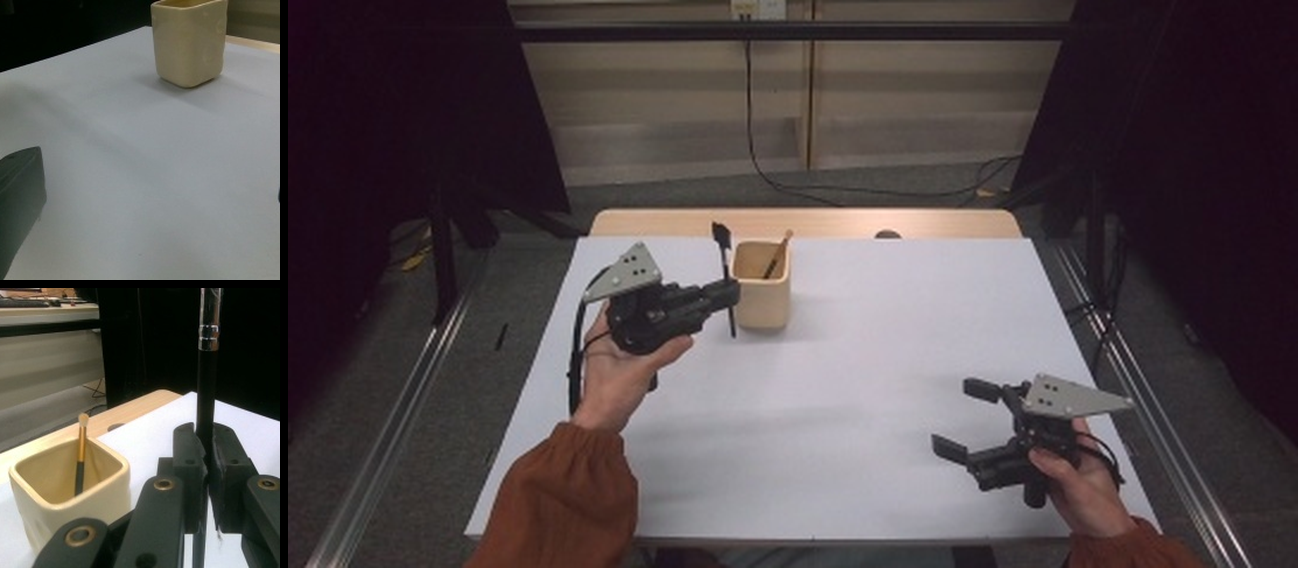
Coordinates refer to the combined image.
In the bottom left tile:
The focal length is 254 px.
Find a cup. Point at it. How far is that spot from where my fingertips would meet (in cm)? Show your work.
Where the fingertips would meet: pixel (199, 444), depth: about 11.4 cm
Cup: pixel (70, 485), depth: about 27.3 cm
Ahead = object depth - fingertip depth = 27.3 - 11.4 = 15.9 cm
Right of the fingertips: about -12.6 cm
Down from the fingertips: about 5.5 cm
Total distance = sqrt(ahead^2 + right^2 + down^2) = sqrt(15.9^2 + (-12.6)^2 + 5.5^2) = 21.0 cm
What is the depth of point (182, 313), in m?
1.208
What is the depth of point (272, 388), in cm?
104.3
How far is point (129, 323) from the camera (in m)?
1.361
